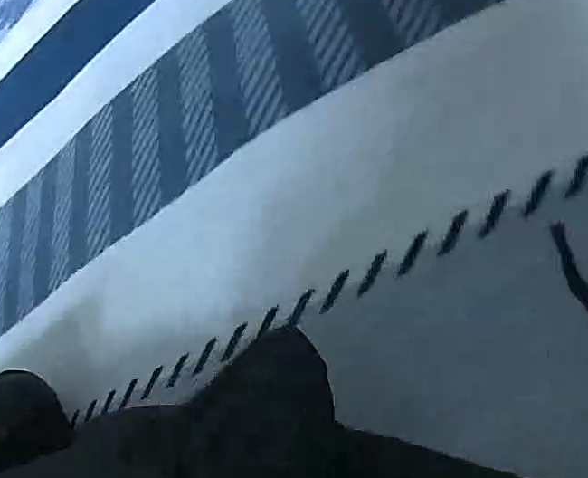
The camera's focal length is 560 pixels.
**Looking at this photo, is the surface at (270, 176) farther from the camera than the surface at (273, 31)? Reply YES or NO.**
NO

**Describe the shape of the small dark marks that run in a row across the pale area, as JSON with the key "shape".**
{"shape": "short slanted dashes"}

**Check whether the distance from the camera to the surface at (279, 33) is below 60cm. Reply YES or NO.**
YES

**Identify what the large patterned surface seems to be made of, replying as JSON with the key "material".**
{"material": "fabric"}

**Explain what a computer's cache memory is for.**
Cache memory keeps frequently used data close to the processor so it can be accessed faster.

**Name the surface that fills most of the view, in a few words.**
a patterned cloth, possibly bedding

